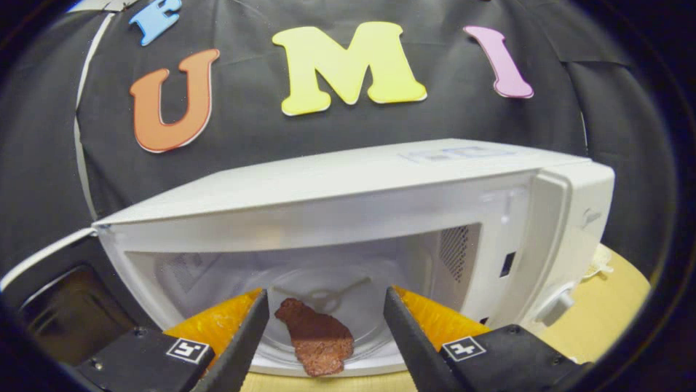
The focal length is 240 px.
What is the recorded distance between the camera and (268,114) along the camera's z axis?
51.1 centimetres

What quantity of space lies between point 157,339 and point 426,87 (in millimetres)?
678

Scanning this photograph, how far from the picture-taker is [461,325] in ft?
0.291

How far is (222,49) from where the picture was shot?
445mm

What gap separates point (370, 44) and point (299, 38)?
0.190 m

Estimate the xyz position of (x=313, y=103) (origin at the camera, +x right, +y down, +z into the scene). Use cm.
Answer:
(-7.8, -25.6, 52.0)

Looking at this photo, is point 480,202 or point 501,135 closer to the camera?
point 480,202

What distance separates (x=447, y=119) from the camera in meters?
0.536

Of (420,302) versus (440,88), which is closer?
(420,302)

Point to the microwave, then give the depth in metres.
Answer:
(358, 210), 0.105 metres

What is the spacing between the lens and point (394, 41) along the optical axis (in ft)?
1.657

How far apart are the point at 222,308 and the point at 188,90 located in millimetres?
632

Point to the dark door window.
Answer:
(67,306)

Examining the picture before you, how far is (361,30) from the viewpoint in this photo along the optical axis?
495mm

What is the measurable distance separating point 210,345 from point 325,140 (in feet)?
1.711

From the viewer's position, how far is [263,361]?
19.9 cm

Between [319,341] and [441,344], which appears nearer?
[441,344]

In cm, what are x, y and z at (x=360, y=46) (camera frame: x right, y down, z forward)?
(5.0, -45.2, 50.5)

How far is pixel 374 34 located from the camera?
49.9cm
